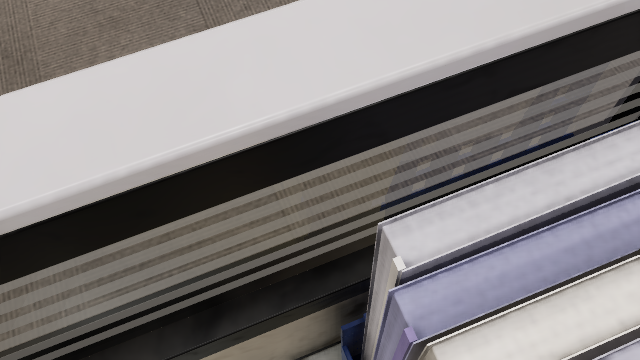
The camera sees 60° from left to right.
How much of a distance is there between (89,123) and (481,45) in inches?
5.08

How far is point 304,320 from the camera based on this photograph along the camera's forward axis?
1.291ft

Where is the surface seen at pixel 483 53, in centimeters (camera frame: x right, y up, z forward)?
(5.5, 4.2, 18.5)

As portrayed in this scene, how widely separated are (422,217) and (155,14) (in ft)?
5.536

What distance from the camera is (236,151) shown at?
17.9 cm

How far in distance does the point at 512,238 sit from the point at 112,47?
1.654m

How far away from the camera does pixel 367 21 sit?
18.9 cm

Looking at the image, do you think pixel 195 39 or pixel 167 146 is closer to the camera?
pixel 167 146

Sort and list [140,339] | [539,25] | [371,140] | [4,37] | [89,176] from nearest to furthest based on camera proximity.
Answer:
[89,176], [539,25], [371,140], [140,339], [4,37]

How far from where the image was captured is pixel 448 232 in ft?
0.688

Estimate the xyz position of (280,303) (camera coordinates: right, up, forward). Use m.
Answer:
(-0.025, -0.078, 0.350)

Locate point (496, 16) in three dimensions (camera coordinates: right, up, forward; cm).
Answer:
(6.0, 5.6, 18.7)

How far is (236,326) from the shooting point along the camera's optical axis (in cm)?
34.4

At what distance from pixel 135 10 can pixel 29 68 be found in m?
0.359

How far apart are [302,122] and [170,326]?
21.9cm

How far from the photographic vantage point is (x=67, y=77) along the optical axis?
18.2 centimetres

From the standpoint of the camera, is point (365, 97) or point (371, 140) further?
point (371, 140)

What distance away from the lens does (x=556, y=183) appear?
0.218 m

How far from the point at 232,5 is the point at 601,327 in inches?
66.48

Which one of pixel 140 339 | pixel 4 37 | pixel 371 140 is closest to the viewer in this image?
pixel 371 140

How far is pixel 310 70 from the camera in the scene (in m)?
0.180

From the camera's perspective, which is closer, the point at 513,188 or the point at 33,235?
the point at 33,235

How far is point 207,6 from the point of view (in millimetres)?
1724
